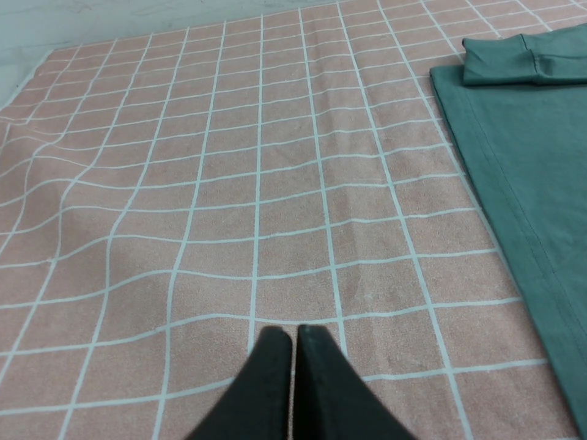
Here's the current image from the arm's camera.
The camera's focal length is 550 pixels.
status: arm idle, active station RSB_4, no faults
> Which would the camera see as farther away: the point at column 515, row 272 or the point at column 294, row 223?
the point at column 294, row 223
> in the picture how much farther away the point at column 425, row 21 is than the point at column 551, row 307
approx. 0.332 metres
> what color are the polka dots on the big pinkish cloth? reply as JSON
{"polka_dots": false, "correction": "the cloth has a grid of pale lines, not polka dots"}
> How far off is the point at column 247, row 319 from whoever took this picture?
approx. 0.301 metres
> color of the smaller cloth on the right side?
Dark green
> Quick one: depth of the hem at column 505, row 208?
approx. 0.346 metres
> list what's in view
There's a large patterned cloth, a second cloth with a folded part at the right, and dark gripper fingers at the bottom.
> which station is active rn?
The active station is RSB_4.
